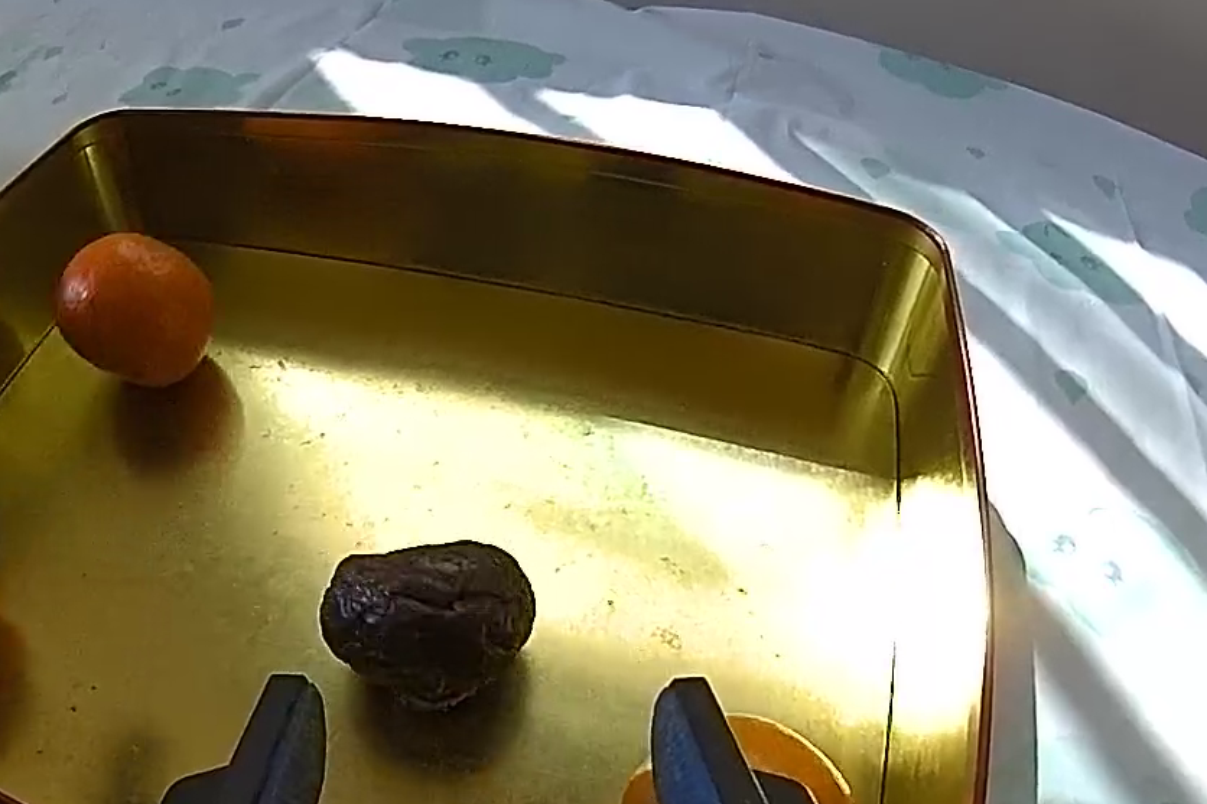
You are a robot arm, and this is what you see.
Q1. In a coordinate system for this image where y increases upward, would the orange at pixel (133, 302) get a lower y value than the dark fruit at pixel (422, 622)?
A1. no

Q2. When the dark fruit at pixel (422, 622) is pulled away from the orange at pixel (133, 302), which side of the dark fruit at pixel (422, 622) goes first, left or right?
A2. right

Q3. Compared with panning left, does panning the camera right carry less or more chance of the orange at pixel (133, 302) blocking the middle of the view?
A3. less

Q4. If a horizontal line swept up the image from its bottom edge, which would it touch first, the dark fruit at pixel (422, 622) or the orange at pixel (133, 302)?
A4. the dark fruit

